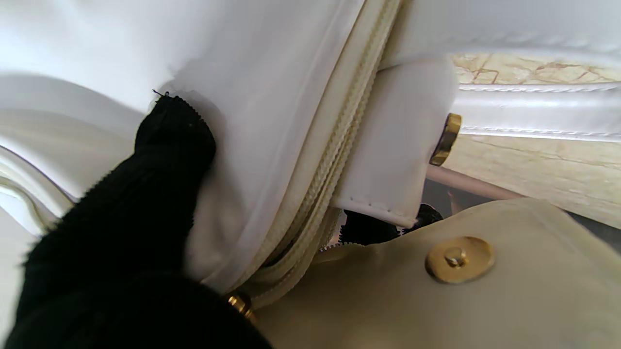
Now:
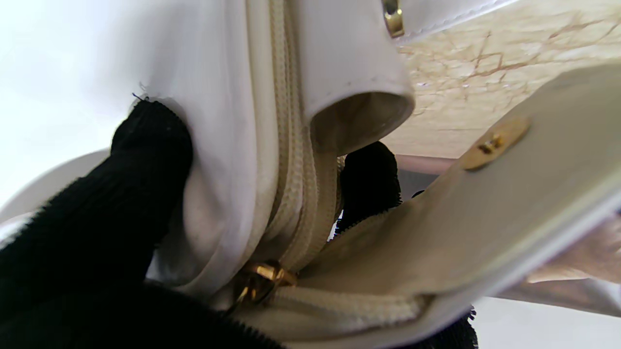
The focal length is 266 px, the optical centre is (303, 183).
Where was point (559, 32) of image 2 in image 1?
[544, 66]
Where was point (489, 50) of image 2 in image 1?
[489, 66]
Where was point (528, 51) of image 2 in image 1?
[518, 76]
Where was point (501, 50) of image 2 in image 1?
[498, 69]
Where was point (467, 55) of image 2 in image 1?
[471, 65]
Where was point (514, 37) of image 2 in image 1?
[511, 60]
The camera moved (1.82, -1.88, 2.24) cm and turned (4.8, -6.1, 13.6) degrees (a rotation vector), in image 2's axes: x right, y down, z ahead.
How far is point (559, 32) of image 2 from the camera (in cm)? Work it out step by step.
In image 1: (544, 66)
Lens distortion: small
With the camera's turn undone = (544, 66) rotated by (-4.8, 6.1, -13.6) degrees = (553, 22)
Shift in y = 22 − 32 = -10 px
Pixels from centre = 22 − 183 = -161 px
Depth = (focal length × move down − pixels from centre × move ahead) ÷ shift = (266 × (-1.88) − (-161) × 2.24) ÷ (-10) = (-500.08 − (-360.64)) ÷ (-10) = -139.44 ÷ (-10) = 13.9 cm
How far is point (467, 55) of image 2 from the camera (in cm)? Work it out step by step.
In image 1: (471, 65)
Lens distortion: small
With the camera's turn undone = (471, 65) rotated by (-4.8, 6.1, -13.6) degrees = (473, 43)
Shift in y = 43 − 55 = -12 px
Pixels from centre = 43 − 183 = -140 px
Depth = (focal length × move down − pixels from centre × move ahead) ÷ shift = (266 × (-1.88) − (-140) × 2.24) ÷ (-12) = (-500.08 − (-313.6)) ÷ (-12) = -186.48 ÷ (-12) = 15.5 cm
